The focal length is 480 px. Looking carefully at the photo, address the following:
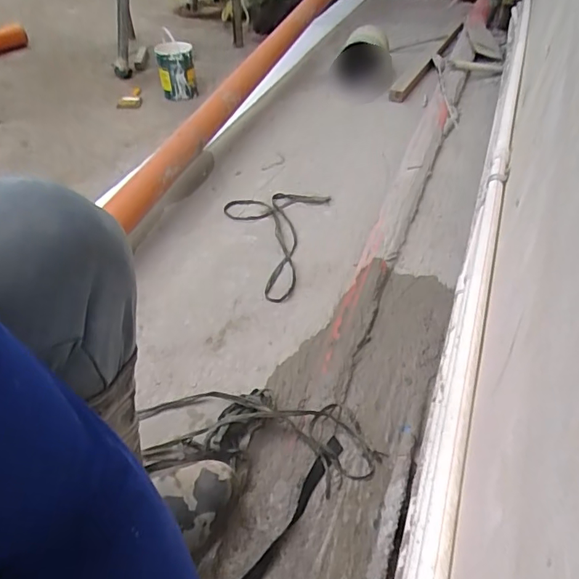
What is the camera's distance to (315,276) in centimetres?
108.2

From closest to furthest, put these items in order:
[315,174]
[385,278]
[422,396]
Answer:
1. [422,396]
2. [385,278]
3. [315,174]

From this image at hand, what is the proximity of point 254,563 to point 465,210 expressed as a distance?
35.89 inches

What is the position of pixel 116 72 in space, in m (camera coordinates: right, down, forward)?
(-0.735, -0.924, 2.058)

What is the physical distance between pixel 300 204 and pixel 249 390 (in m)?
0.588

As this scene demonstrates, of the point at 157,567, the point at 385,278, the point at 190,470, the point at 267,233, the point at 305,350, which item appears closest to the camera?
the point at 157,567

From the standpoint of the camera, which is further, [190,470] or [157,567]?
[190,470]

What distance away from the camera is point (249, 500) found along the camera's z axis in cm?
72.8

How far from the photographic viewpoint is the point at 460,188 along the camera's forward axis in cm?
125.7

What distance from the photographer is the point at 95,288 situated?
0.409m

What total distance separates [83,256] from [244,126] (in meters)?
1.393

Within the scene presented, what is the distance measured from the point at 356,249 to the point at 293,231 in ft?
0.516

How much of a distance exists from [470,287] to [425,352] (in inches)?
10.18

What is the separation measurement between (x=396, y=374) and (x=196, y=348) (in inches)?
15.05

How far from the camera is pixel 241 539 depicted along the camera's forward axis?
68.4cm

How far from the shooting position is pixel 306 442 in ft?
2.528

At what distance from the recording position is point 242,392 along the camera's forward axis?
849 mm

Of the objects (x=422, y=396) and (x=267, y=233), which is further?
(x=267, y=233)

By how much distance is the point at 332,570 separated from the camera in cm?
64.8

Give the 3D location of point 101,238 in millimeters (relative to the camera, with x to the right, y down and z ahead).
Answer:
(-161, -44, 415)

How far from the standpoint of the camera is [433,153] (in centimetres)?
136.0

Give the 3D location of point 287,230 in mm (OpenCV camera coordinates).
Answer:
(-4, -143, 1178)

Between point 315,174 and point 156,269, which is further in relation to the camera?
point 315,174
